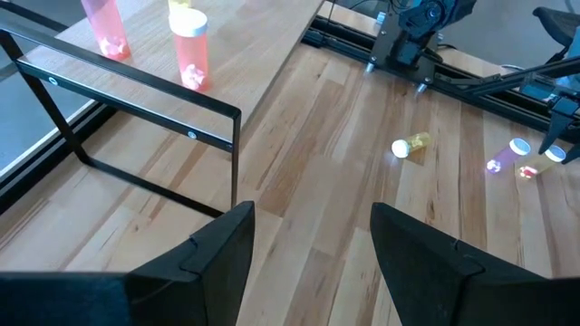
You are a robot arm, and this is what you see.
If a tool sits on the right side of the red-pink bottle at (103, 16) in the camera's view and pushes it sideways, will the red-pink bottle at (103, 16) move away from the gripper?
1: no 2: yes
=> 2
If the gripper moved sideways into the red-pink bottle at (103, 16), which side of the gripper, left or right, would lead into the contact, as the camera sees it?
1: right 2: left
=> 2
